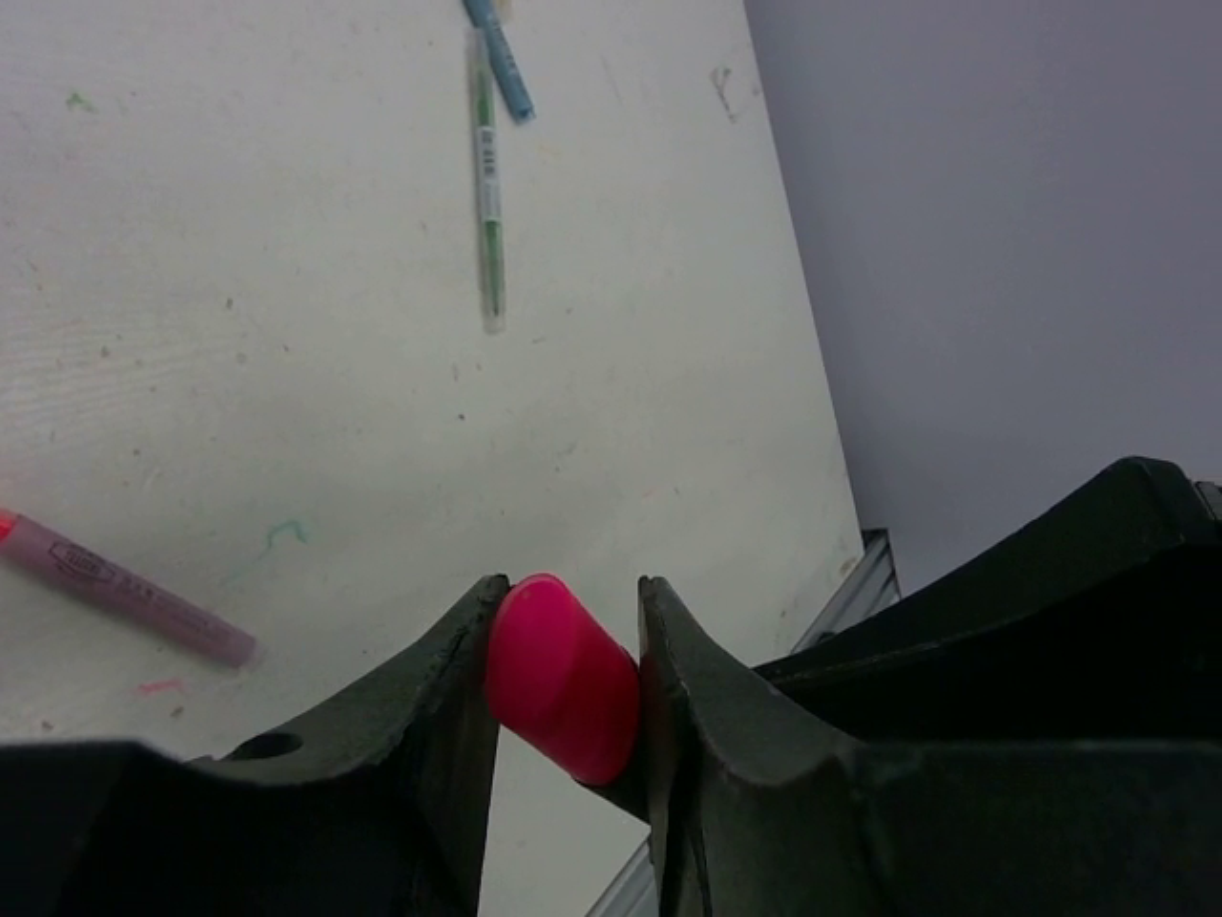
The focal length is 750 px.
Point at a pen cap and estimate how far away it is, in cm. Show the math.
Pixel: (562, 686)
Edges: (516, 731), (609, 638)
Span in pixels = sqrt((609 - 516)**2 + (731 - 638)**2) = 132 px
Real span ~ 2.2 cm
Distance from the camera = focal length * real span / span in pixels = 750 * 2.2 / 132 = 12.5 cm
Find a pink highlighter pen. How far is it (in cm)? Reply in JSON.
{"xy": [31, 545], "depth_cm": 19.4}
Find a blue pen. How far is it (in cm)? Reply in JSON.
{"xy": [516, 86], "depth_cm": 37.9}
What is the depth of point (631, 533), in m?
0.428
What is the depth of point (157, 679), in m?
0.222
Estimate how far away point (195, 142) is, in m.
0.251
